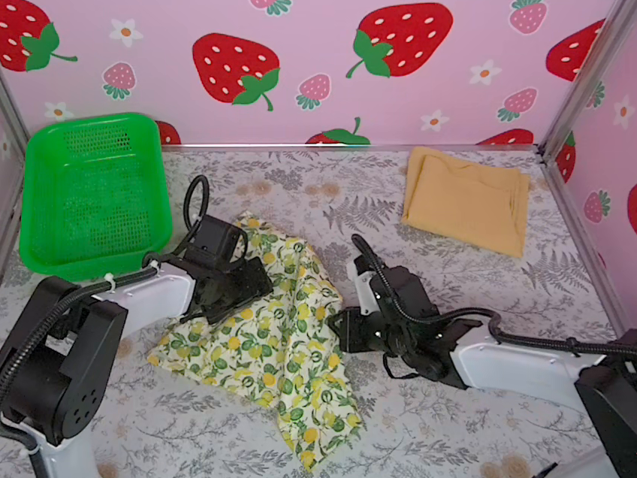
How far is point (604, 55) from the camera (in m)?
1.06
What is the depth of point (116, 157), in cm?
122.1
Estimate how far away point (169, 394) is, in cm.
88.8
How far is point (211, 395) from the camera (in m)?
0.89
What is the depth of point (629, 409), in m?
0.46
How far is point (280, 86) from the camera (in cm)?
115.0
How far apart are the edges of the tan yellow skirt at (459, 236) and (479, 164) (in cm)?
19.6
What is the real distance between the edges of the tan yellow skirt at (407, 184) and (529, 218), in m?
0.25
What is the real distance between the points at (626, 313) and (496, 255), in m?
0.26
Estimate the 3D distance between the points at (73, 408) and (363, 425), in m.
0.51
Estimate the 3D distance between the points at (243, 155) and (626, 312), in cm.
81.5
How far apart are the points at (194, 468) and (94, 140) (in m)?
0.70
